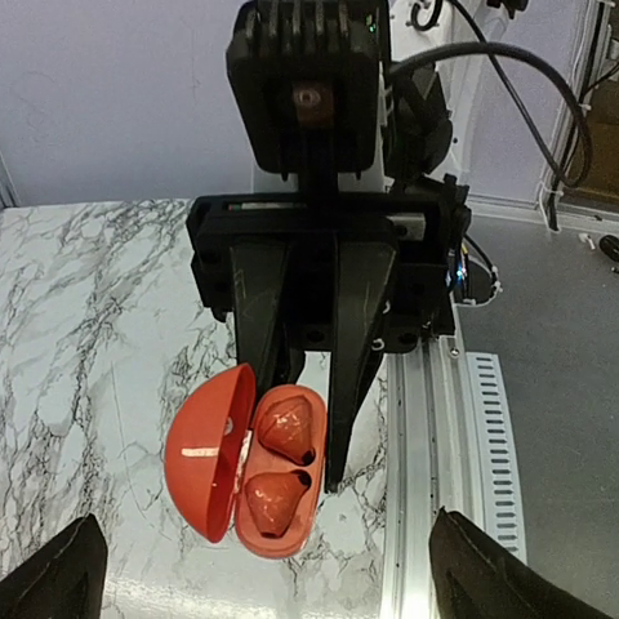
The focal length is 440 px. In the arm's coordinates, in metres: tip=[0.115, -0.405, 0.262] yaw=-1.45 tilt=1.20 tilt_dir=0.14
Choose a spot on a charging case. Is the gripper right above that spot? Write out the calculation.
Charging case: pixel (217, 454)
Where the gripper would land: (269, 551)
Offset right in the picture ≈ -0.011 m
Offset up in the picture ≈ 0.018 m
Picture right, in the arm's axes = (cos(yaw), sin(yaw)) = (cos(-1.45), sin(-1.45)) = (0.121, -0.993)
Picture up, in the arm's axes = (-sin(yaw), cos(yaw)) = (0.993, 0.121)
Move = offset right · picture right + offset up · picture up = -0.011 · (0.121, -0.993) + 0.018 · (0.993, 0.121) = (0.017, 0.013) m
Target = tip + move = (0.115, -0.405) + (0.017, 0.013) = (0.132, -0.392) m
Distance to move = √(0.017² + 0.013²) = 0.021 m
Lined up (within 0.02 m)? 0.021 ≥ 0.02, so no
